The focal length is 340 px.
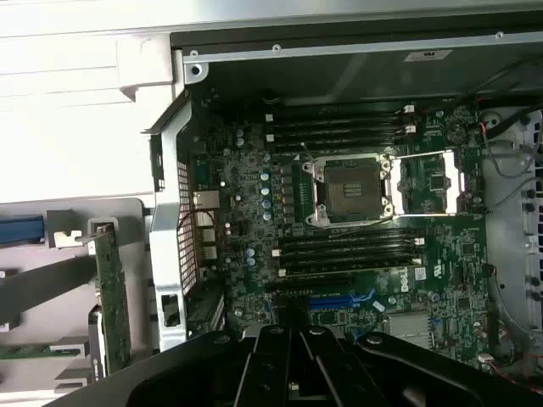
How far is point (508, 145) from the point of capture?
1.216ft

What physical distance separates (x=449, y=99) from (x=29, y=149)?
0.46 m

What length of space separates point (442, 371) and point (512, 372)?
380 millimetres

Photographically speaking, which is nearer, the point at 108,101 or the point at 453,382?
the point at 453,382

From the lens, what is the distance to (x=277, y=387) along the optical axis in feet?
0.24

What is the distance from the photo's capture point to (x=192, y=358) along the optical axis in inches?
3.55

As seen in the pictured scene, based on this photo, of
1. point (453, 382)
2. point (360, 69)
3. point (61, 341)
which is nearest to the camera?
point (453, 382)

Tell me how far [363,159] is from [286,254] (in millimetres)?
129

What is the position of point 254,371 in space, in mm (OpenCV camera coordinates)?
(-4, 40, 82)

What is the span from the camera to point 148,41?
0.20 metres

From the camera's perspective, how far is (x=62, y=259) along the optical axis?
36.4cm

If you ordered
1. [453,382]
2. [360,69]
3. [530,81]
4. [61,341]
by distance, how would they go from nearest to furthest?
[453,382] → [360,69] → [530,81] → [61,341]

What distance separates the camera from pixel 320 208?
35.0 cm

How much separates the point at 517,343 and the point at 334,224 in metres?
0.24

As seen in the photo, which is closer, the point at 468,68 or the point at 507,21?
the point at 507,21

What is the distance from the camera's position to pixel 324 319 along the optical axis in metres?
0.36

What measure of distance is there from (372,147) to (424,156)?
5.7 centimetres

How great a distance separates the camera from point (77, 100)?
1.193ft

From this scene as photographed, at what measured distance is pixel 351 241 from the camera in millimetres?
353

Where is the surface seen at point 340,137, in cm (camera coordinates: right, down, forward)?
(7.3, -7.3, 35.0)

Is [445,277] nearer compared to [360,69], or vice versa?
[360,69]

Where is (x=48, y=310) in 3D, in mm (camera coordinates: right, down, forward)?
(-245, 114, 365)

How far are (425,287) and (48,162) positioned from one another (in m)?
0.43
